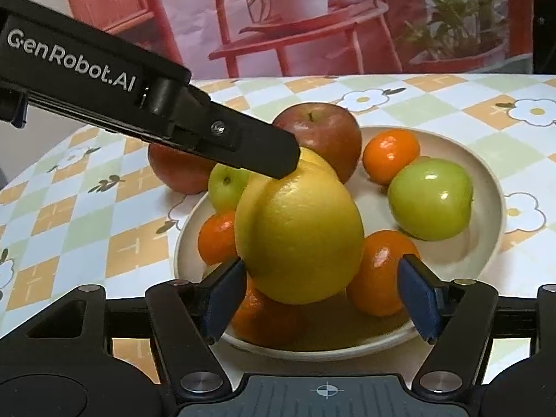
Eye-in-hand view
Prompt: In the wrist camera image, does the lemon at (300, 235) need to be moved right or left to be at the red apple at (182, 171)?
[A] right
[B] left
Response: [B] left

Prompt: The lemon at (300, 235) doesn't move. Which direction in the frame, up or down, does the red apple at (182, 171) have to travel to reach it?
[A] up
[B] down
Response: [B] down

Prompt: to bring the red apple at (182, 171) to the lemon at (300, 235), closer to camera or farther from camera?
[A] closer
[B] farther
Response: [A] closer

Prompt: Is the lemon at (300, 235) more than 90 mm wide?
[A] Yes
[B] No
Response: [B] No

